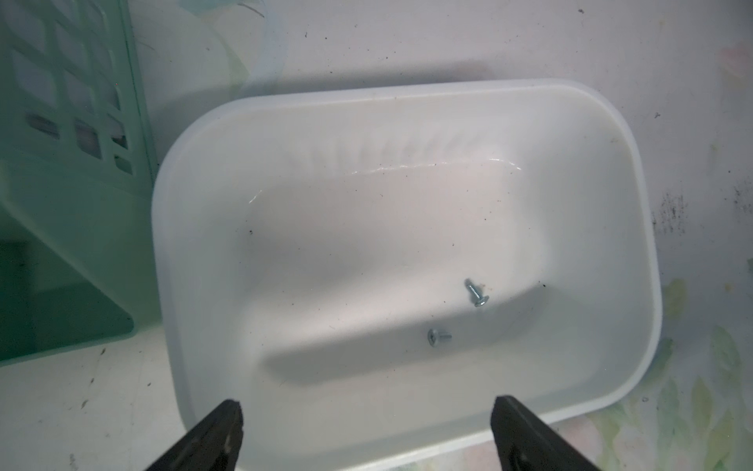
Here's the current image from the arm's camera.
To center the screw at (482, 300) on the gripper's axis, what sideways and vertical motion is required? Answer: 3.3 inches right, 1.2 inches down
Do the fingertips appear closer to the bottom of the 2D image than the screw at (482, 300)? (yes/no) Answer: yes
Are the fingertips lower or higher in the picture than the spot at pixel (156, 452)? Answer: higher
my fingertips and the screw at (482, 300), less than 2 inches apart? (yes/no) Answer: no
